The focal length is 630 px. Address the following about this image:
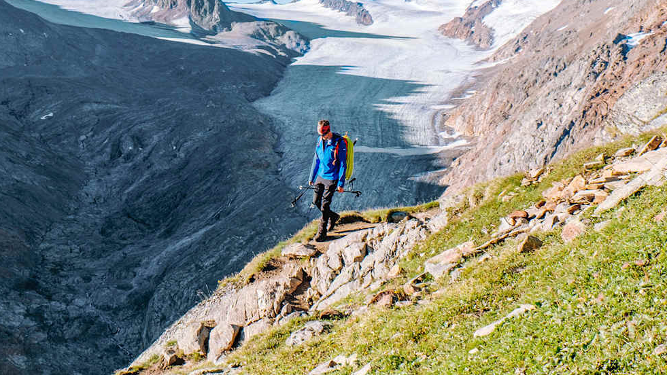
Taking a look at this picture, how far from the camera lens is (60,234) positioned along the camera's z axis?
193 feet

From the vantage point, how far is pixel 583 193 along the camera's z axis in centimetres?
1338

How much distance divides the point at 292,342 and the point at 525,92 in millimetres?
75895

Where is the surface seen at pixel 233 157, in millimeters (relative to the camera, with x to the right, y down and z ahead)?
(-11531, -3463, 71125)

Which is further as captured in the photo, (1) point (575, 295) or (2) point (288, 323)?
(2) point (288, 323)

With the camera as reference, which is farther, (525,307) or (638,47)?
(638,47)

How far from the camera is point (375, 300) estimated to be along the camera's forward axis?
1312 cm

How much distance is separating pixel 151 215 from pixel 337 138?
172 ft

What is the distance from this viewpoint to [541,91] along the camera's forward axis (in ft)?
250

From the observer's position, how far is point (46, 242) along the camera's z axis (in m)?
56.7

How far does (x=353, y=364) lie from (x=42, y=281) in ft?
154

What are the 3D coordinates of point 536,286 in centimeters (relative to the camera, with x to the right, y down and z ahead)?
(304, 150, 991)

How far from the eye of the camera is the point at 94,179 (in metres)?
74.2

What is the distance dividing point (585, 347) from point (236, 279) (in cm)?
1346

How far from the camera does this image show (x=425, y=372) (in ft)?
28.3

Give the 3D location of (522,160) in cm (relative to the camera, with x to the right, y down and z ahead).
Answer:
(1738, -251, 6075)

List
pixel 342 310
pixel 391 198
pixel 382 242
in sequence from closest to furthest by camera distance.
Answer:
pixel 342 310
pixel 382 242
pixel 391 198

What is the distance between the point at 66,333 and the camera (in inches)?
1709

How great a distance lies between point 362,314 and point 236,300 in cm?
677

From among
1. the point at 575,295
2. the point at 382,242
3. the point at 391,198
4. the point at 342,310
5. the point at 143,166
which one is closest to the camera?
the point at 575,295

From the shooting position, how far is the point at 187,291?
4439cm

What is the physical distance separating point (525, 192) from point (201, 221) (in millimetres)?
46380
